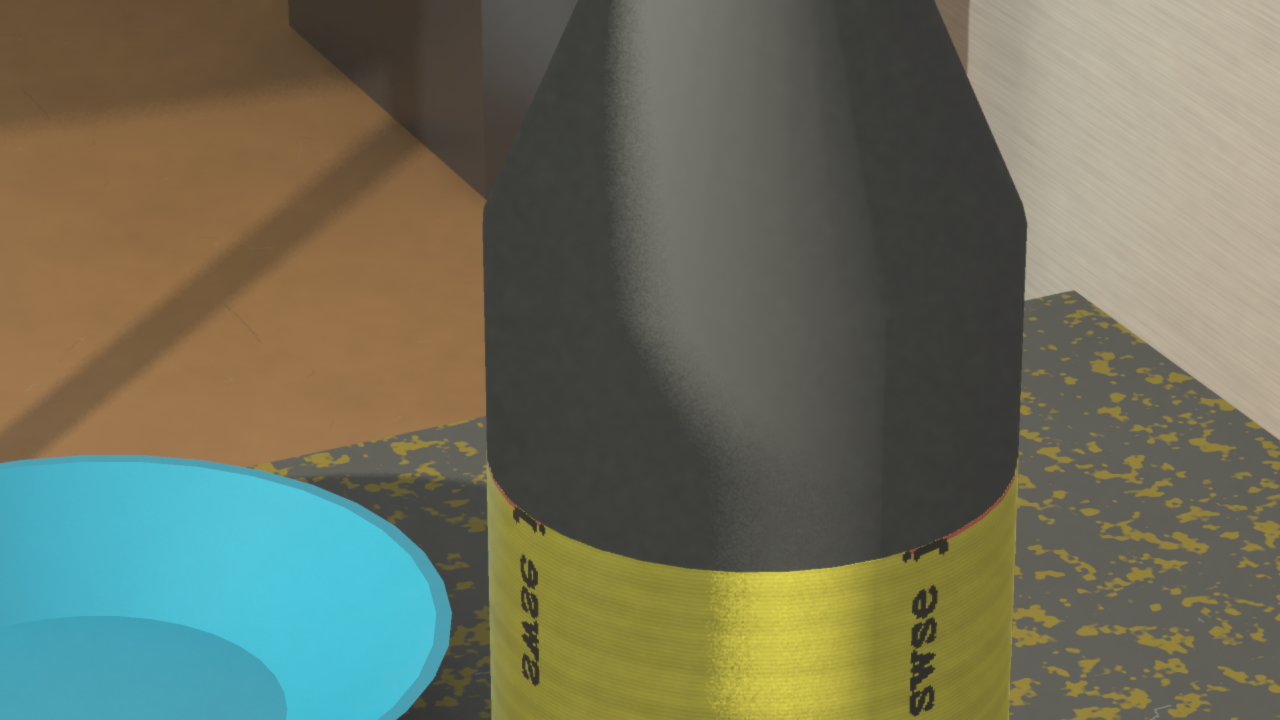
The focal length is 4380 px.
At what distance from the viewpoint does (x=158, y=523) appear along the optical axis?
0.89 m

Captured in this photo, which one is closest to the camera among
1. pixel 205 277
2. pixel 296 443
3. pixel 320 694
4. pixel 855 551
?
pixel 855 551

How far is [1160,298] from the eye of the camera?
2.14 m

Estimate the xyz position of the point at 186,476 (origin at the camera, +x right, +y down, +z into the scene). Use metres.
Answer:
(-0.093, 0.024, 0.897)

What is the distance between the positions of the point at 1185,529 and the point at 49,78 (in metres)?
2.00

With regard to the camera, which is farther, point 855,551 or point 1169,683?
point 1169,683

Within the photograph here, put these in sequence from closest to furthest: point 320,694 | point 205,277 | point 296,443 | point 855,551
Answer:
point 855,551 < point 320,694 < point 296,443 < point 205,277

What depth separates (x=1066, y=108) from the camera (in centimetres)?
218.8

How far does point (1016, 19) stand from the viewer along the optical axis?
2217 millimetres

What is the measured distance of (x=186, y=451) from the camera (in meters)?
2.36

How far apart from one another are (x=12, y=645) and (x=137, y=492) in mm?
45

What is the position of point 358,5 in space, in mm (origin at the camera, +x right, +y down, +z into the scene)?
(-179, -226, 2788)

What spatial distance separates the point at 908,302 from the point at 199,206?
2097 mm

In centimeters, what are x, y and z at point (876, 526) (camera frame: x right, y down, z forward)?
(3.2, 2.3, 59.3)

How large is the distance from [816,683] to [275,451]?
1.77m

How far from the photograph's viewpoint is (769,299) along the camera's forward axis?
1.892 feet

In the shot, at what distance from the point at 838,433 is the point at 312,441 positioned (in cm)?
179.7

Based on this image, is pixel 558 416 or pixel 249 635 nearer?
pixel 558 416

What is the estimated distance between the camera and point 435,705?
2.815 feet

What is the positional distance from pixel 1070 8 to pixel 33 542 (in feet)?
4.38

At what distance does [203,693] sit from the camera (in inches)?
33.64

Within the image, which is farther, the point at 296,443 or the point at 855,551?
the point at 296,443

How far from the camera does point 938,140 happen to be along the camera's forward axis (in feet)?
1.93
